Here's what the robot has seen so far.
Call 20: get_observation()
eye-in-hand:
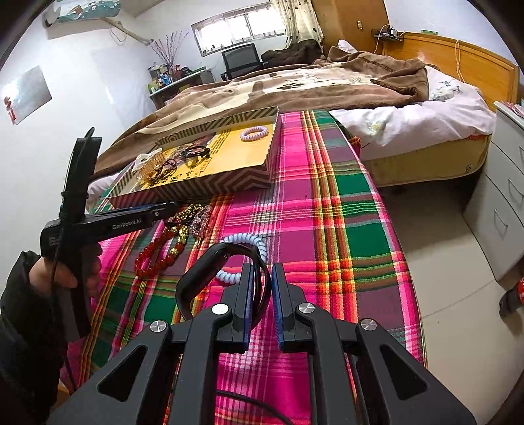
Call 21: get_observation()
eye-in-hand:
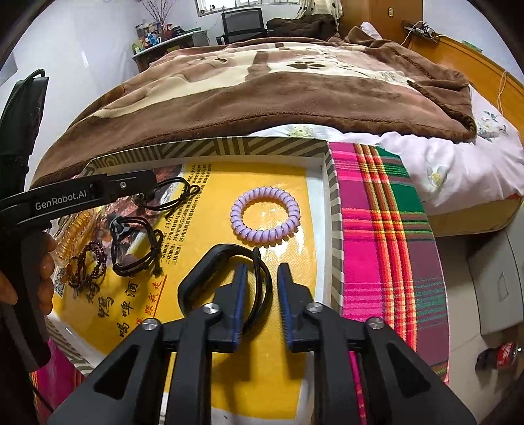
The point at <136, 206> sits one hundred eighty-eight millimetres from the camera.
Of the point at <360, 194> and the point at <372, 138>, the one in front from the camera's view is the point at <360, 194>.
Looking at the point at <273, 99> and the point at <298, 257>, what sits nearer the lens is the point at <298, 257>.
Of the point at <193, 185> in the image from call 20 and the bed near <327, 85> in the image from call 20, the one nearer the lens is the point at <193, 185> in the image from call 20.
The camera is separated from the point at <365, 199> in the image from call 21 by one hundred sixty-four millimetres.
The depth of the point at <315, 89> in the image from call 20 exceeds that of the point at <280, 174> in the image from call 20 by four hundred thirty-eight millimetres.
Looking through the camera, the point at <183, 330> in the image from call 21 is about sixty-five millimetres away.
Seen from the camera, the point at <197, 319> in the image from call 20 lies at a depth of sixty-nine millimetres.
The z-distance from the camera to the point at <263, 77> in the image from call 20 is one thousand two hundred ninety-seven millimetres.
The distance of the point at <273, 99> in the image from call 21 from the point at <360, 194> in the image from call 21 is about three hundred forty-seven millimetres.
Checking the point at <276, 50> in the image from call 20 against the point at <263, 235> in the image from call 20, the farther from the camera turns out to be the point at <276, 50> in the image from call 20.
